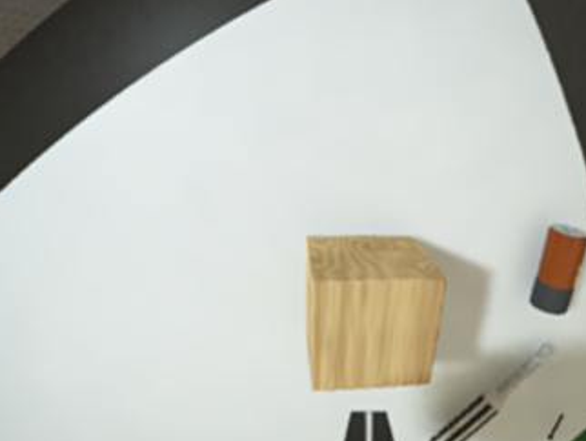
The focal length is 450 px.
By my estimate, the block near 370,312 is nineteen centimetres from the camera.
The z-distance from the camera to pixel 244,130 is twenty-two centimetres.
The screwdriver near 483,409 appears at a camera distance of twenty-six centimetres.
Taking depth into account, the screwdriver near 483,409 and the block near 370,312 are fifteen centimetres apart.
The distance from the camera to the battery near 559,268 is twenty-two centimetres.
In camera coordinates, pixel 505,414 has a depth of twenty-nine centimetres.
From pixel 244,130 to the battery near 559,268 it is nineteen centimetres.
